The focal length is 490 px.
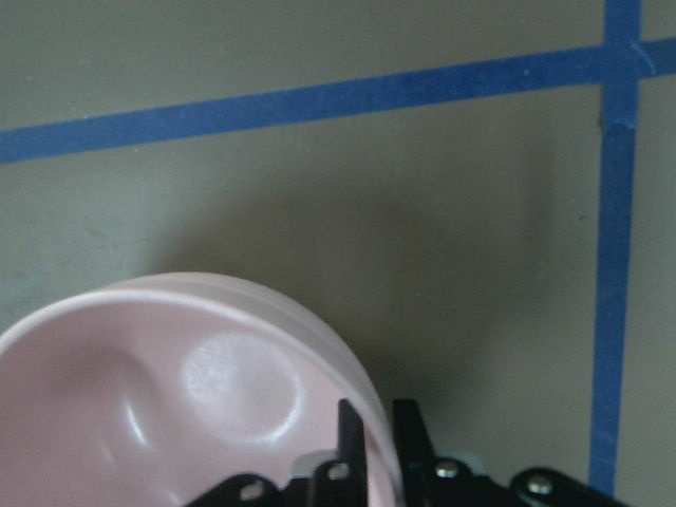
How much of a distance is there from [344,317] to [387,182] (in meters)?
0.048

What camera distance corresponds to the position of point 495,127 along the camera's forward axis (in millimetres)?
145

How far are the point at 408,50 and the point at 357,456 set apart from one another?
0.111 metres

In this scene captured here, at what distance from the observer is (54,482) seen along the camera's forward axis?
0.166 m

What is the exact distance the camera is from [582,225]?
0.152 m

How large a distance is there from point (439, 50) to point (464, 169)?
3.5 centimetres

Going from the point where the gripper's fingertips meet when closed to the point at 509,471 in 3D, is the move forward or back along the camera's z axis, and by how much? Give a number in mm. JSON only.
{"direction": "forward", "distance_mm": 22}

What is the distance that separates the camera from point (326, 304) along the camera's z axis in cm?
16.6

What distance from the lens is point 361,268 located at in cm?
16.1

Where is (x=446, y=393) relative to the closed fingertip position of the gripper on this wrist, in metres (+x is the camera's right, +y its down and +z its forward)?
(0.026, -0.009, 0.013)

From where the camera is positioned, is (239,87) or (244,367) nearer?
(239,87)

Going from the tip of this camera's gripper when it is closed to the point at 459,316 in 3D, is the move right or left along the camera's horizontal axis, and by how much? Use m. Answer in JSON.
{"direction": "right", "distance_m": 0.028}

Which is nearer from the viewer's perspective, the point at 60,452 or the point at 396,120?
the point at 396,120

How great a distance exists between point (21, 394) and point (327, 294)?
4.00 inches

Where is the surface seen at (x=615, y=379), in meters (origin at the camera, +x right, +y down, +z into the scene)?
(0.095, 0.043, 0.168)

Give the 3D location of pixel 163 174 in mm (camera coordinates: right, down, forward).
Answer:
(-56, -26, 156)

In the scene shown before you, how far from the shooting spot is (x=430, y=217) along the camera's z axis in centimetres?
15.5

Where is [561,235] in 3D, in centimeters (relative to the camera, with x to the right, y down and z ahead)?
(7.0, -0.6, 15.4)

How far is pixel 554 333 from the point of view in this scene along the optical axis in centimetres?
16.4

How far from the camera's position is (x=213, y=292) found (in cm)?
13.9

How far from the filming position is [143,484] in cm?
17.8

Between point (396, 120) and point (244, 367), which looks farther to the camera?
point (244, 367)

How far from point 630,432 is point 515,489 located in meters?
0.096

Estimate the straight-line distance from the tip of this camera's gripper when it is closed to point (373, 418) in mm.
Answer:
31

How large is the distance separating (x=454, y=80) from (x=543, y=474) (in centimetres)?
10.5
